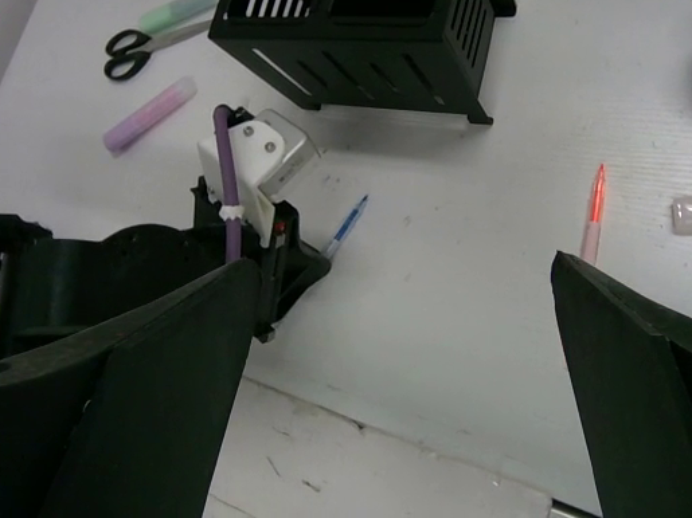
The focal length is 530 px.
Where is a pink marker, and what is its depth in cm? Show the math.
Location: (176, 94)
Opposite edges: (106, 147), (194, 83)
Apparent span = √((194 - 106)² + (147 - 83)²) = 109 px
Physical span ≈ 11.8 cm
Depth = focal length × physical span / apparent span = 530 × 11.8 / 109 = 57.4 cm
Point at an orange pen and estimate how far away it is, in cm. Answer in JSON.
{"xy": [598, 196], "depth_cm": 38.2}
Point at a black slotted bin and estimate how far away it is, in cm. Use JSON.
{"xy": [362, 4], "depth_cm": 38.3}
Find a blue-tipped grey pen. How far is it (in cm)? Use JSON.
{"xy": [356, 212], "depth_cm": 45.2}
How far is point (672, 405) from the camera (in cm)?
7.7
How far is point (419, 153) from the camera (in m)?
0.447
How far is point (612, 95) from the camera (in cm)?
40.2
